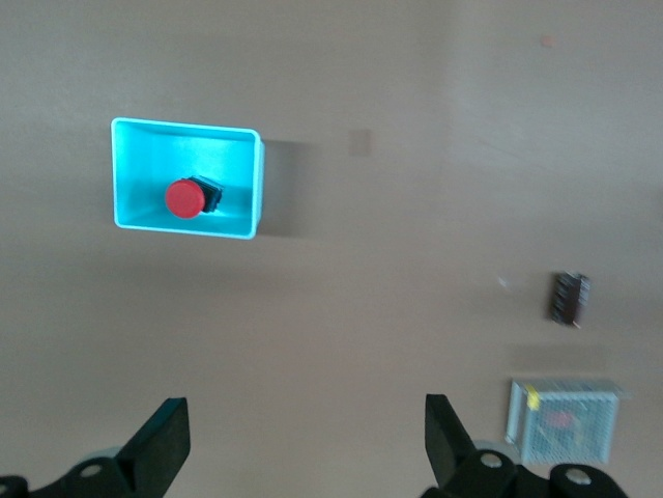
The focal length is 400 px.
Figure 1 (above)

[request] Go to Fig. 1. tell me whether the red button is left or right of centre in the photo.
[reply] Left
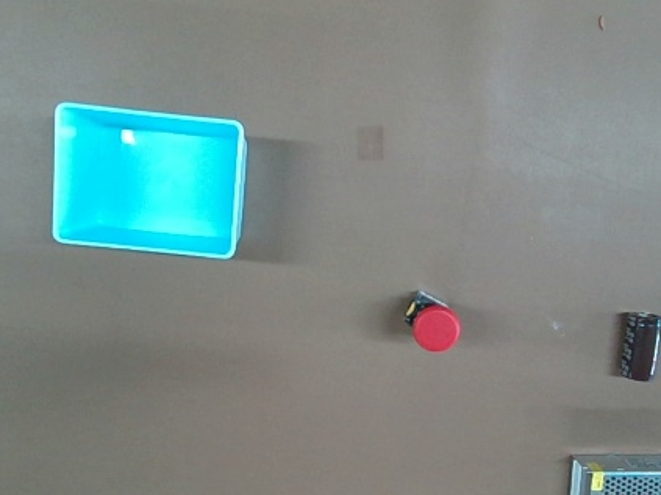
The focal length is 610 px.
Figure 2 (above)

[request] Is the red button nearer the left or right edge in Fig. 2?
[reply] Right
